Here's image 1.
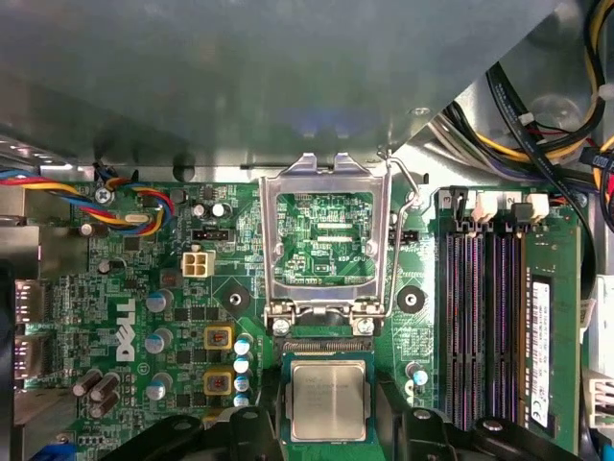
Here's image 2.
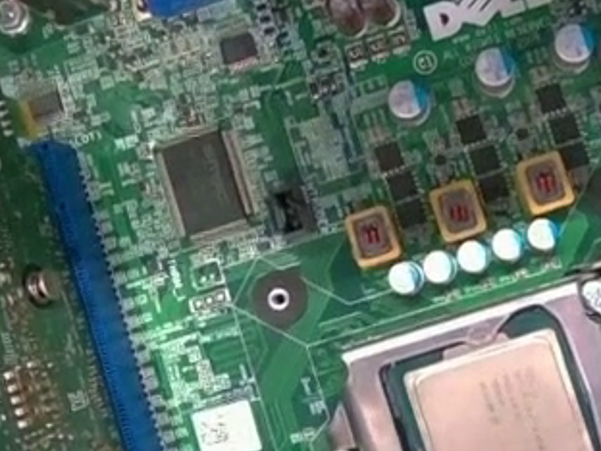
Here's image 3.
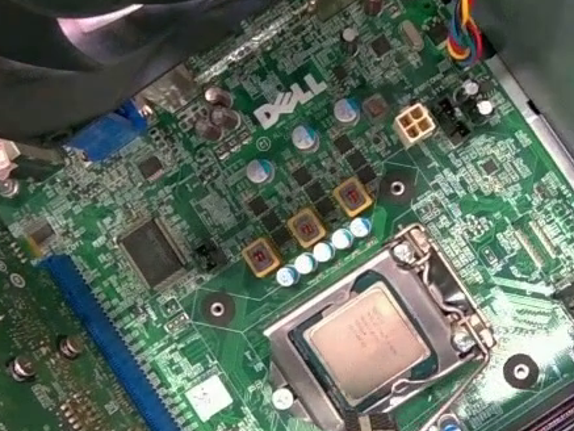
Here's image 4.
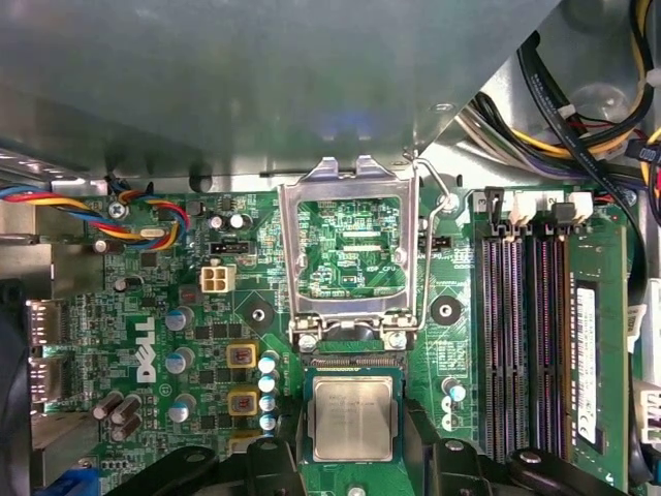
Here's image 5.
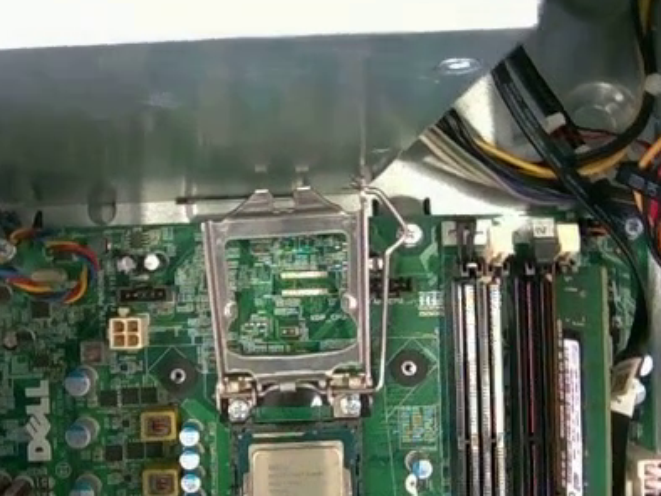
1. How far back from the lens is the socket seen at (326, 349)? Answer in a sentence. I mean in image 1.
It's 0.155 metres away.
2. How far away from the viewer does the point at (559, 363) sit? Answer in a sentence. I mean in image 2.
That's 0.149 metres.
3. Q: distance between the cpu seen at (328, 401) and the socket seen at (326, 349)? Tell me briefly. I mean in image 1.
approx 0.021 metres
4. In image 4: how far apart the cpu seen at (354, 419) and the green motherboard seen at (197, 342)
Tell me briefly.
0.069 metres
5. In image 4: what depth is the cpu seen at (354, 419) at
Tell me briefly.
Approximately 0.153 metres.
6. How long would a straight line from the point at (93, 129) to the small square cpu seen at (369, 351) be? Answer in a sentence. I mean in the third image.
I'd say 0.114 metres.
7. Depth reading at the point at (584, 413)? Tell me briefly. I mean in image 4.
Close to 0.145 metres.
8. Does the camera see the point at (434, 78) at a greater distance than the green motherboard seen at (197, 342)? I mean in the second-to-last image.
no
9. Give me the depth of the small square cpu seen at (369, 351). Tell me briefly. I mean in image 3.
Depth: 0.171 metres.
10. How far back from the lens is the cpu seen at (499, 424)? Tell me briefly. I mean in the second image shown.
0.150 metres or so.
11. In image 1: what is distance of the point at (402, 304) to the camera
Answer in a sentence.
It's about 0.164 metres away.
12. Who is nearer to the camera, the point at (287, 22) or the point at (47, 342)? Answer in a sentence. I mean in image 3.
The closer one is the point at (47, 342).
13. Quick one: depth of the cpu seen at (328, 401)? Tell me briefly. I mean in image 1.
0.152 metres.
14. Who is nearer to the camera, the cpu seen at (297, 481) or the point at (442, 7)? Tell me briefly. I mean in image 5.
The point at (442, 7), it seems.
